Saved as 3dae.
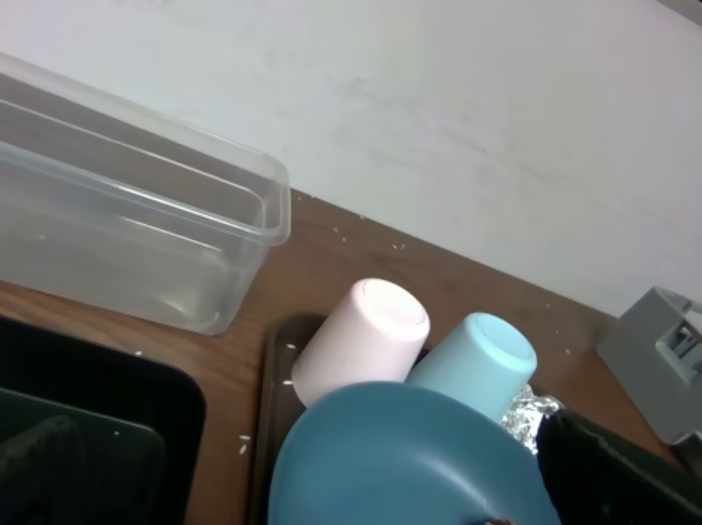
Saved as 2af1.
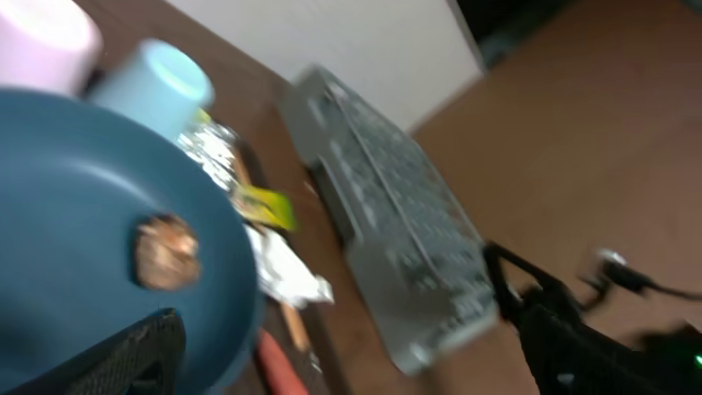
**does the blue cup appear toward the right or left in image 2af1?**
left

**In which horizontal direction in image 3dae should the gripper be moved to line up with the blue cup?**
right

